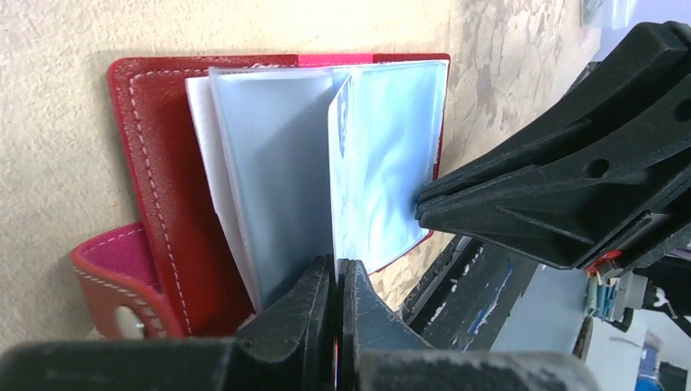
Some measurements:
- Give me the depth of the spot at <506, 52>. No need to be exact.
- Seen from the camera, the spot at <506, 52> lies at a depth of 28 cm.
- What depth does the camera see the spot at <686, 201> at? No need to be exact.
- The spot at <686, 201> is at a depth of 15 cm.
- depth from camera for the spot at <396, 272>
No need to be exact.
- Judging by eye, the spot at <396, 272> is 21 cm from the camera.
- What's the depth to the spot at <42, 114>? No need to be exact.
- Along the camera's viewing axis, the spot at <42, 114> is 9 cm out.
- Is the spot at <248, 161> at less than 7 cm from the camera?
- no
